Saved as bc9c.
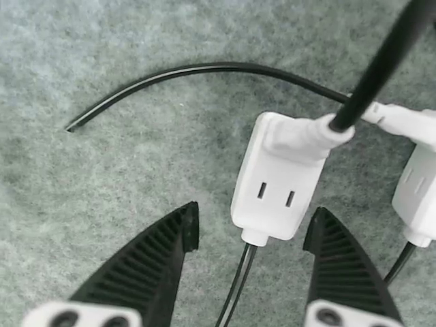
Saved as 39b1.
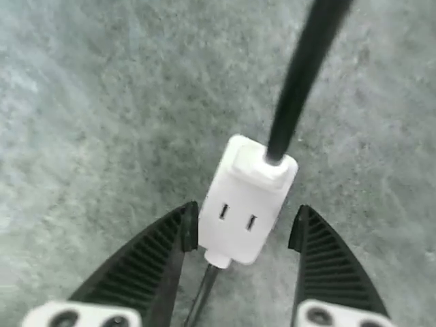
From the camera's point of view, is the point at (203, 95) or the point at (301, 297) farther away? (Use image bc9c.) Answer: The point at (301, 297)
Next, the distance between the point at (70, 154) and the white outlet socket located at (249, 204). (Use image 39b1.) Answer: 90 mm
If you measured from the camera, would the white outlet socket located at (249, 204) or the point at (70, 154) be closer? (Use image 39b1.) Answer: The white outlet socket located at (249, 204)
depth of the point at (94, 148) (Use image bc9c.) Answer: 144 mm
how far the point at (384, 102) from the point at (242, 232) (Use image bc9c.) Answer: 85 mm
